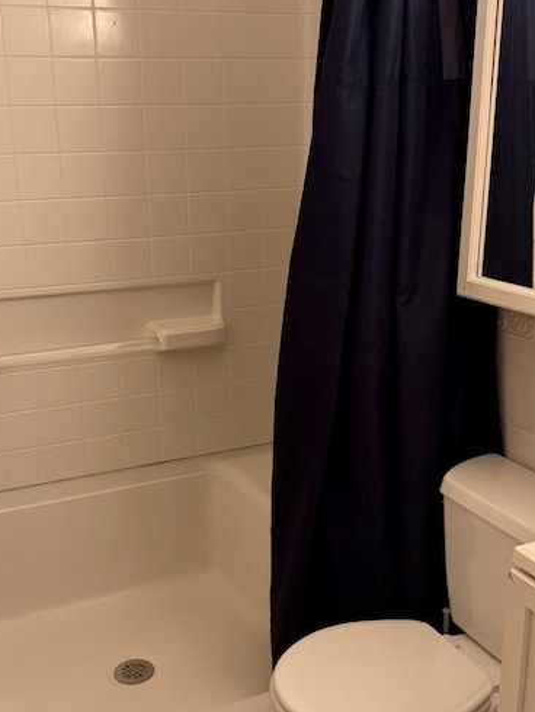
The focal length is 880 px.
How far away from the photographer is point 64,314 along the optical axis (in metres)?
2.36

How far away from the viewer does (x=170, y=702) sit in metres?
2.09

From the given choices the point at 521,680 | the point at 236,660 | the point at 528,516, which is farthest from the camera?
the point at 236,660

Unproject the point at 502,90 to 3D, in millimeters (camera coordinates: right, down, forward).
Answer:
(432, -485, 1675)

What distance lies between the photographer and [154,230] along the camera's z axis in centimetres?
240

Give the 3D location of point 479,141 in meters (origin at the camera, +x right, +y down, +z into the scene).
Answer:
(0.40, -0.40, 1.70)

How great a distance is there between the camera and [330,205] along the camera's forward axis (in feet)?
5.77

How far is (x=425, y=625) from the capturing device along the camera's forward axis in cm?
173

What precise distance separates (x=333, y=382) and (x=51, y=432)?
0.94 m

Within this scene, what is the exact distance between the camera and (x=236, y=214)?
248cm

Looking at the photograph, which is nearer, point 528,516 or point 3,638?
point 528,516

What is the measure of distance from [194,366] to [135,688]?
35.3 inches

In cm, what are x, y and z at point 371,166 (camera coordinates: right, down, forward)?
(20, -36, 174)

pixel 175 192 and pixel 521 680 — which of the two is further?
pixel 175 192

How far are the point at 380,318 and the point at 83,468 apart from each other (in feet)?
3.54

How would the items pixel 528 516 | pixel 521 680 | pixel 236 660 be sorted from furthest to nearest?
pixel 236 660, pixel 528 516, pixel 521 680

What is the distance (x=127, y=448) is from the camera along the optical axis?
2514 millimetres

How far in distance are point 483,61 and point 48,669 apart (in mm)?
1727

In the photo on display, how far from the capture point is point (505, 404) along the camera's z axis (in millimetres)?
1860

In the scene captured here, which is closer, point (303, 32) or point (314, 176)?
point (314, 176)

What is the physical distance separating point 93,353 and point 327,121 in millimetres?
992

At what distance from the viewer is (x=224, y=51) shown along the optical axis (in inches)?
93.3

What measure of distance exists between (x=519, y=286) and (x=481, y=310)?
177 millimetres
